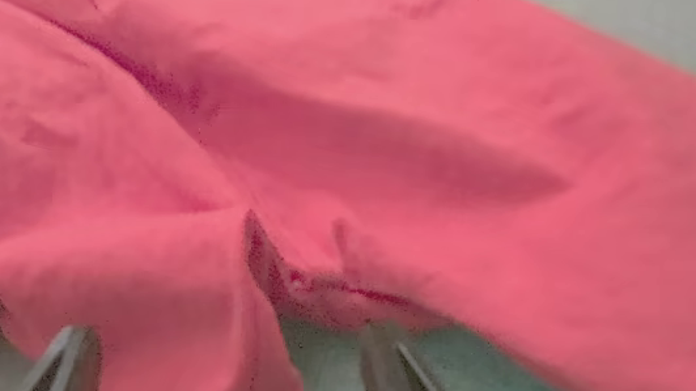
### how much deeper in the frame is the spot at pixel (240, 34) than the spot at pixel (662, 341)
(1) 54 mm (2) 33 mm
(1)

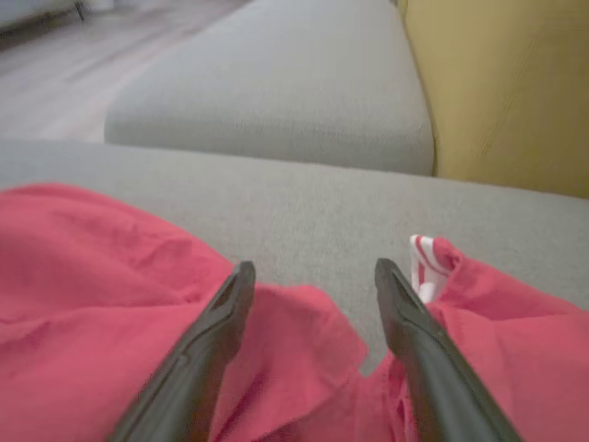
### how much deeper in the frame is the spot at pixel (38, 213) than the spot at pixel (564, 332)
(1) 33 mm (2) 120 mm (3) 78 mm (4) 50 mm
(4)

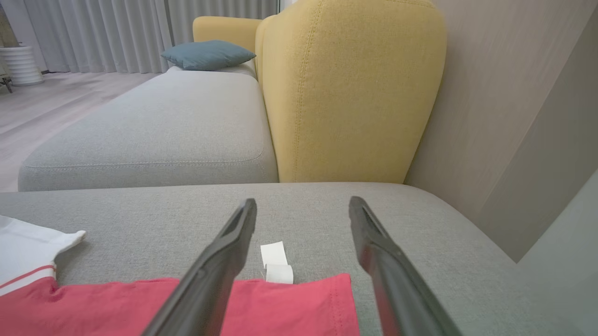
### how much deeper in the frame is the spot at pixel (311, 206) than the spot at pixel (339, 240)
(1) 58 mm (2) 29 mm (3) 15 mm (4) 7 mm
(1)

